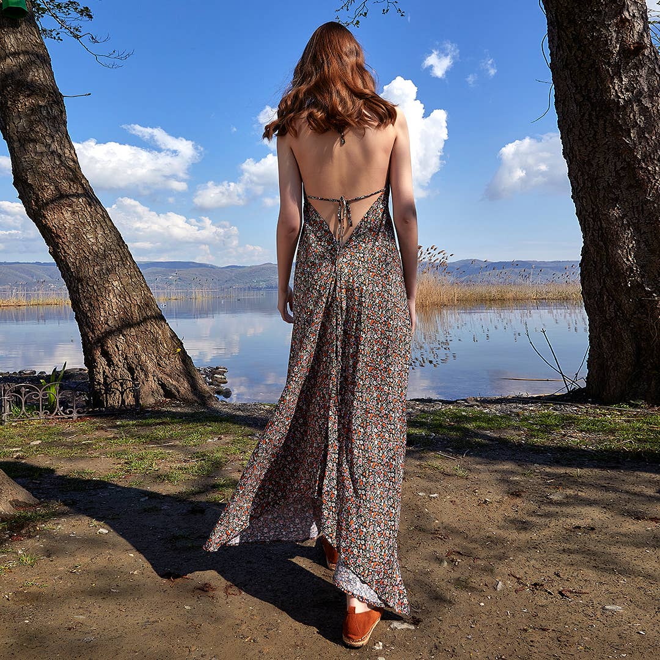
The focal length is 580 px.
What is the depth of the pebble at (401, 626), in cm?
210.9
